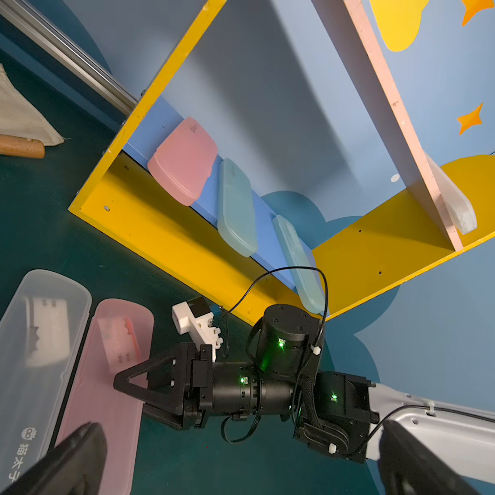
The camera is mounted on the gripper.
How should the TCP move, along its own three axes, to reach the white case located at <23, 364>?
21.4cm to the left, 11.1cm down, 14.1cm forward
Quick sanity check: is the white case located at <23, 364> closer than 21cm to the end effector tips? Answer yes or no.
no
